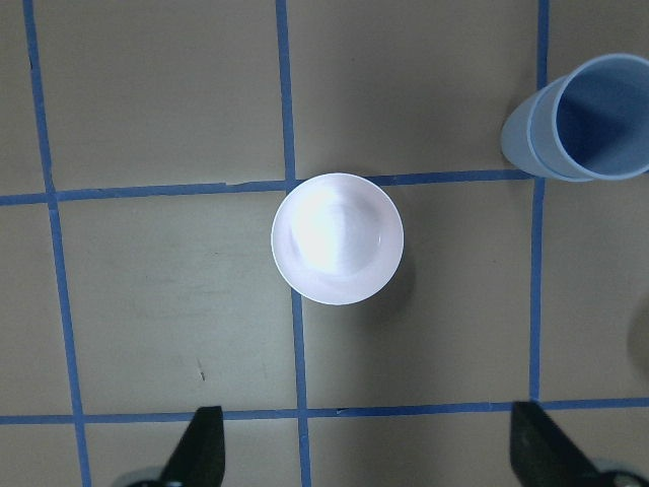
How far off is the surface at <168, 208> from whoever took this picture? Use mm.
Approximately 465 mm.

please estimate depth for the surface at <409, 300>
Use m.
Approximately 0.472 m.

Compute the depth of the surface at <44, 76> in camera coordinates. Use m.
Approximately 0.450 m.

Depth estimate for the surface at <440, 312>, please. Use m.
Approximately 0.473 m.

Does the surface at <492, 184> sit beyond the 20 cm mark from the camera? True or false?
True.

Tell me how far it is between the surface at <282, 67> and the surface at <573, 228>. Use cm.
Approximately 32.0 cm.

